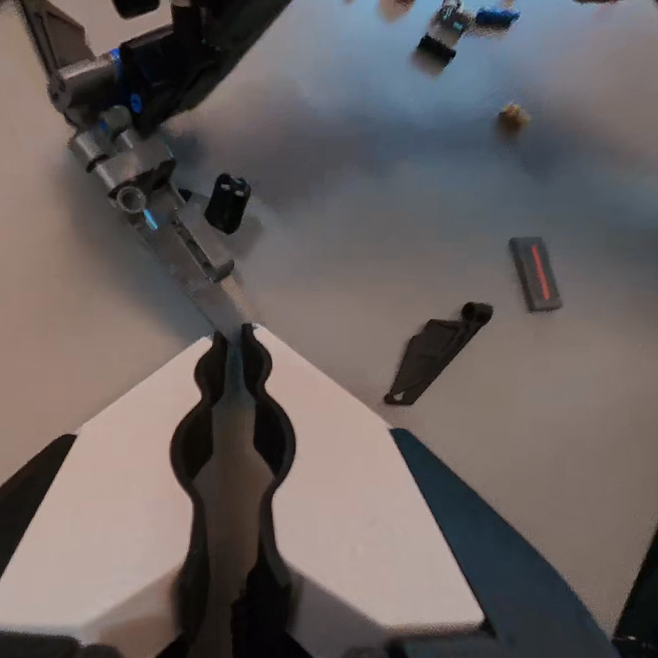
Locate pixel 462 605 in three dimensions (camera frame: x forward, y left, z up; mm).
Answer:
(66, -17, -36)

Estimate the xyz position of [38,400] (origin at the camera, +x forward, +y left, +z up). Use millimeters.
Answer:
(125, 79, -20)

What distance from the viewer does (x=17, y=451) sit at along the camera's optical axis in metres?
0.119

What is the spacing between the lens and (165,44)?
122 millimetres

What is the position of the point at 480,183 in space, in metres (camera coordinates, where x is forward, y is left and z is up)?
(0.241, -0.060, 0.059)

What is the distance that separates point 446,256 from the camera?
218mm

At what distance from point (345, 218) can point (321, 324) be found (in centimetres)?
4.4

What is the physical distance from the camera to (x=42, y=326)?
132mm

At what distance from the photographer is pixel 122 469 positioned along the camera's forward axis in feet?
0.258

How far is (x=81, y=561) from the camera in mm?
62

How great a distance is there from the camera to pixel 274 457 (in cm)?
10.1

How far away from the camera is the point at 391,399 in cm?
18.1

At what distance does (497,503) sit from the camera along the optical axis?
7.52 inches
